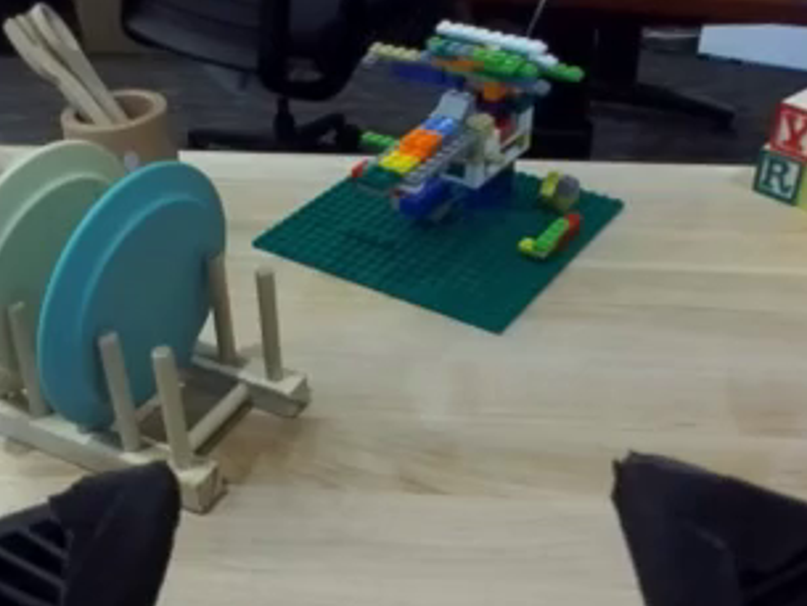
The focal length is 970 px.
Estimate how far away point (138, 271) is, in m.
0.373
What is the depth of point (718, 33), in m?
2.658
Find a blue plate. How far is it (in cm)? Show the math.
Location: (128, 284)
Opposite edges: (69, 418), (193, 170)
Apparent size = sqrt((193 - 69)^2 + (418 - 170)^2) = 277 px
True size: about 11.0 cm
Distance = focal length * true size / apparent size = 970 * 11.0 / 277 = 38.5 cm
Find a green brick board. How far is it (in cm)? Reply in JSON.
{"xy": [451, 265], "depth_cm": 53.6}
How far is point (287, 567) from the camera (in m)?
0.372
